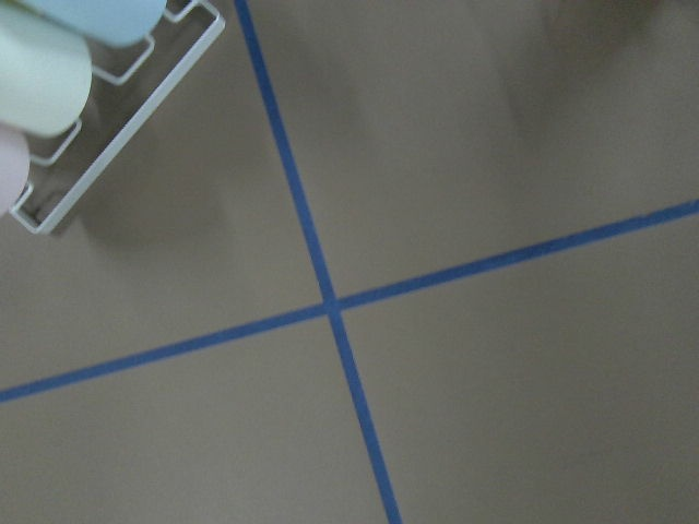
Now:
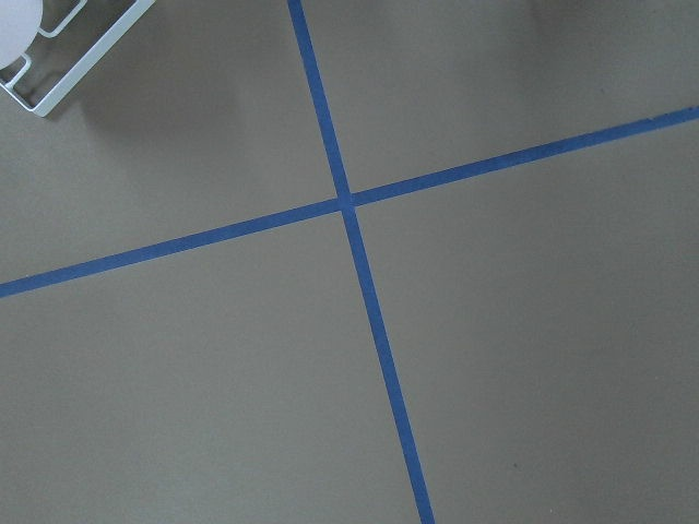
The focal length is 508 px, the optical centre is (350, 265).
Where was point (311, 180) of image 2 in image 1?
[298, 286]
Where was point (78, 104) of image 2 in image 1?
[79, 220]
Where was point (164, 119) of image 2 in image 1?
[158, 231]
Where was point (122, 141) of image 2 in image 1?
[121, 252]
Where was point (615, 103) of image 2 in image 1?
[604, 201]
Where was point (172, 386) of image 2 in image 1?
[173, 484]
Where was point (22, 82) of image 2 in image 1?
[28, 202]
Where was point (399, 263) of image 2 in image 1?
[385, 367]
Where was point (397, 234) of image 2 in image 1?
[382, 337]
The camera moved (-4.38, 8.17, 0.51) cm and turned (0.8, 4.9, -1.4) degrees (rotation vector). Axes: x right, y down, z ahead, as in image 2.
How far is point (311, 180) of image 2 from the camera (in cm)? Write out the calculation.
Same point in image 1: (298, 286)
Lens distortion: small
Corrected for the turn = (298, 286) rotated by (-0.8, -4.9, 1.4) degrees = (253, 292)
Disparity in y = 292 − 180 = 112 px
Pixels from centre = 292 − 265 = 27 px
Depth = (focal length × move down − pixels from centre × move ahead) / disparity = (508 × 8.17 − 27 × 0.51) / 112 = (4150.36 − 13.77) / 112 = 4136.59 / 112 = 36.9 cm
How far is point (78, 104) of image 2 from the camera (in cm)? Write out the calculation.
Same point in image 1: (79, 220)
Lens distortion: small
Corrected for the turn = (79, 220) rotated by (-0.8, -4.9, 1.4) degrees = (22, 218)
Disparity in y = 218 − 104 = 114 px
Pixels from centre = 218 − 265 = -47 px
Depth = (focal length × move down − pixels from centre × move ahead) / disparity = (508 × 8.17 − (-47) × 0.51) / 114 = (4150.36 − (-23.97)) / 114 = 4174.33 / 114 = 36.6 cm
